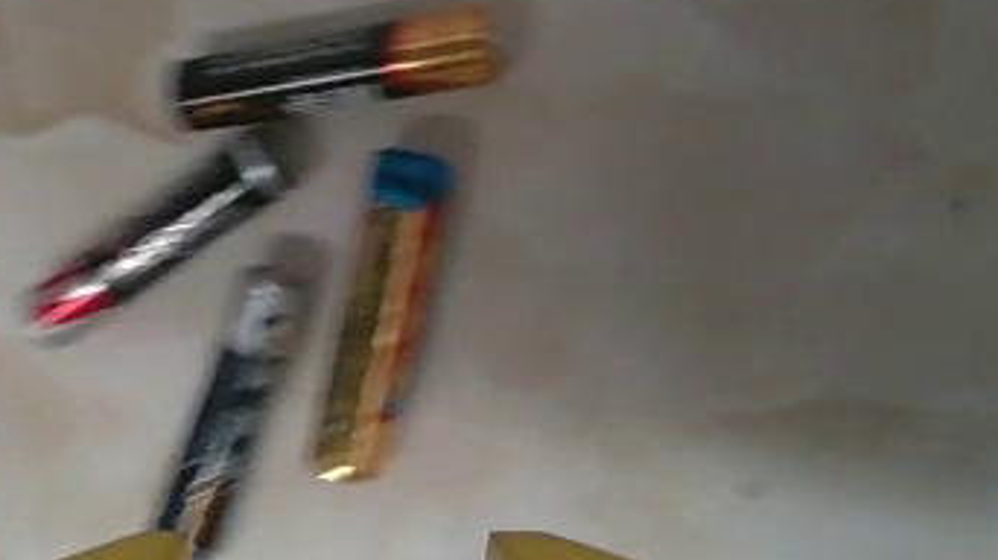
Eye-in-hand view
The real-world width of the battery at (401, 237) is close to 0.01 meters.
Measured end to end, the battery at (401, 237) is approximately 0.04 meters.
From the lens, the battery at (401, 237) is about 0.15 meters away.
